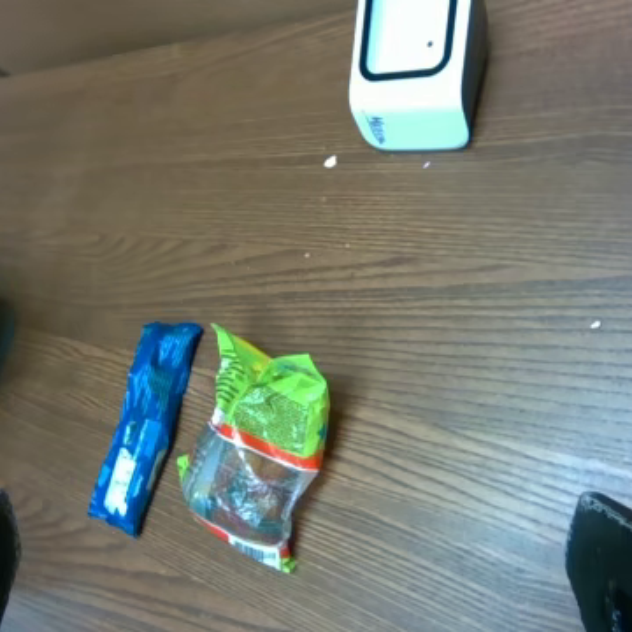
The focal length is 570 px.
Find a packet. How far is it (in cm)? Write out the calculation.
Location: (250, 471)
Edge pixels: (228, 542), (276, 359)
Apparent size = √((276 − 228)² + (542 − 359)²) = 189 px
Actual size ≈ 13.6 cm
Depth = focal length × actual size / apparent size = 570 × 13.6 / 189 = 41.0 cm
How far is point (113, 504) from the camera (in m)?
0.48
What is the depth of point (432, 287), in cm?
42.4
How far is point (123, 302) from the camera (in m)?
0.59
